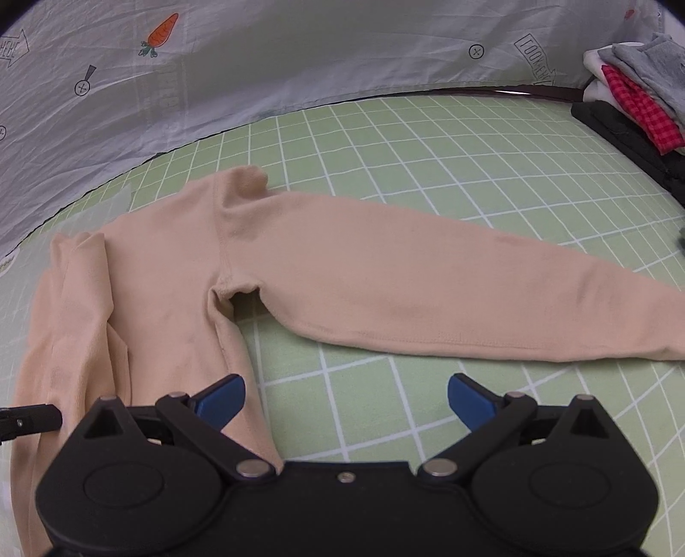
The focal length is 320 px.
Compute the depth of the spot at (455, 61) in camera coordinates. 0.368 m
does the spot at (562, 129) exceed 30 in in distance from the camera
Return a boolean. false
